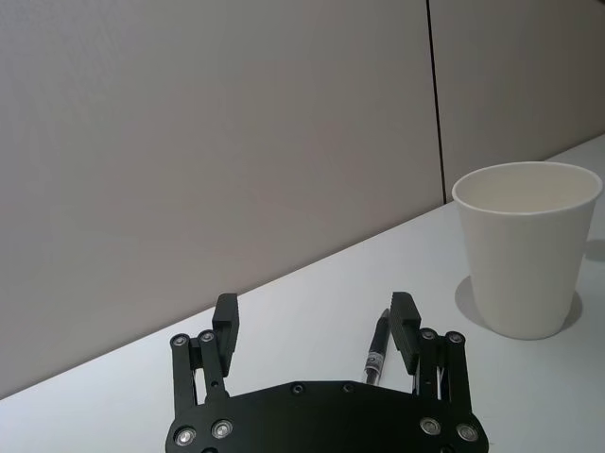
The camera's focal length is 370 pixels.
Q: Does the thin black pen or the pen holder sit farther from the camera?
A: The thin black pen
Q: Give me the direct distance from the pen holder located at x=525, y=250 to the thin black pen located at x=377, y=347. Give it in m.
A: Roughly 0.130 m
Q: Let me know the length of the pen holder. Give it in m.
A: Roughly 0.129 m
